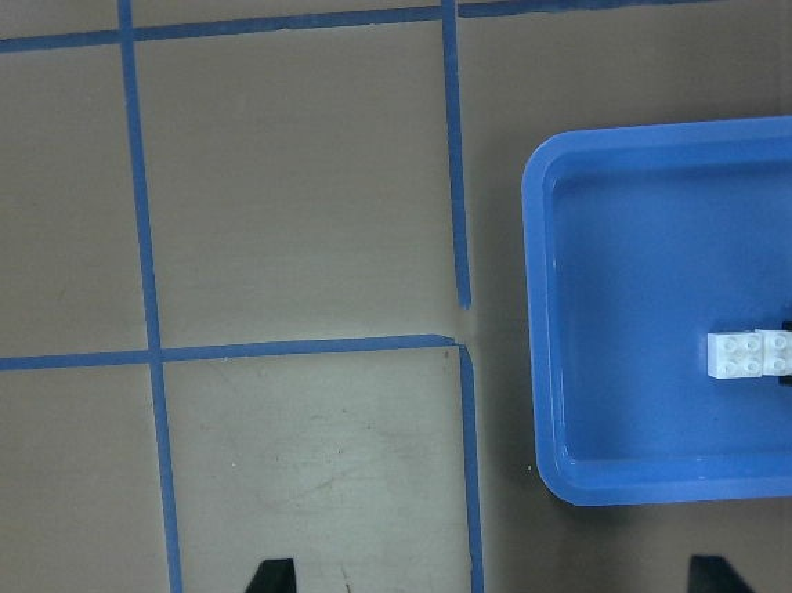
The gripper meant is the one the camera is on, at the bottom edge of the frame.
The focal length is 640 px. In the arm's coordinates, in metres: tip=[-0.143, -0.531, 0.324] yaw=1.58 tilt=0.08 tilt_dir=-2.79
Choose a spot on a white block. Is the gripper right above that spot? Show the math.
White block: pixel (736, 353)
Spot straight below the gripper: (477, 391)
Gap right in the image ≈ 0.187 m
Gap up in the image ≈ 0.026 m
Image right, in the arm's axes = (cos(yaw), sin(yaw)) = (cos(1.58), sin(1.58)) = (-0.009, 1.000)
Image up, in the arm's axes = (-sin(yaw), cos(yaw)) = (-1.000, -0.009)
Move = gap right * image right + gap up * image up = 0.187 * (-0.009, 1.000) + 0.026 * (-1.000, -0.009) = (-0.028, 0.187) m
Goal = tip + move = (-0.143, -0.531) + (-0.028, 0.187) = (-0.171, -0.344) m
Length of the move = sqrt((-0.028)^2 + 0.187^2) = 0.189 m
Lined up (within 0.02 m)? 0.189 >= 0.02, so no
